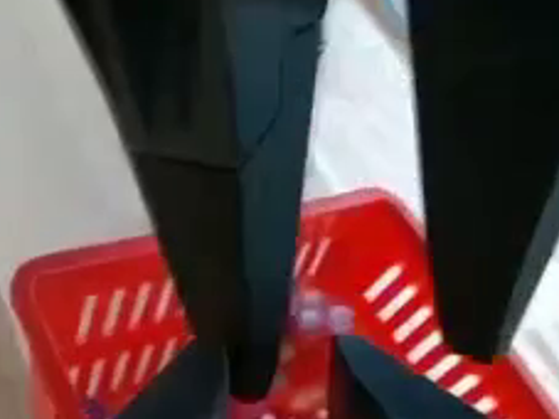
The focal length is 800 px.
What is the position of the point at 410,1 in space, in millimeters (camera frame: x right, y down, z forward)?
(25, -41, 160)

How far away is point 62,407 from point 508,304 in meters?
0.083

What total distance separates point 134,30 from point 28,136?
0.545 feet

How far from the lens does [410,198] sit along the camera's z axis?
1.060 feet

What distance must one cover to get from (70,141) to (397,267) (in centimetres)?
11.9

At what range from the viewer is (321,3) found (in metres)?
0.096

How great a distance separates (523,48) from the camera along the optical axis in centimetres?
14.2

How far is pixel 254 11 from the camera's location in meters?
0.092

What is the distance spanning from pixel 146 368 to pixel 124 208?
0.216ft

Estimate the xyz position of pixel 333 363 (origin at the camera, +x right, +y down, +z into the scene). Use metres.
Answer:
(0.006, 0.019, 0.099)

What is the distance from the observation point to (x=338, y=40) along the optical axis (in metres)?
0.378

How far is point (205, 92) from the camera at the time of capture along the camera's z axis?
9.6 cm

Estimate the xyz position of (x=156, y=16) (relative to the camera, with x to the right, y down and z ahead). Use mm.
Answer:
(-16, -25, 104)

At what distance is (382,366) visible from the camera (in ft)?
0.309

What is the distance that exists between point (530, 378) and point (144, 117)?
0.135 m

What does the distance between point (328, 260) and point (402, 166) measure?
0.394ft

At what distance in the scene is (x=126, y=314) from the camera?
187mm

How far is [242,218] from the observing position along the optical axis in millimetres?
100
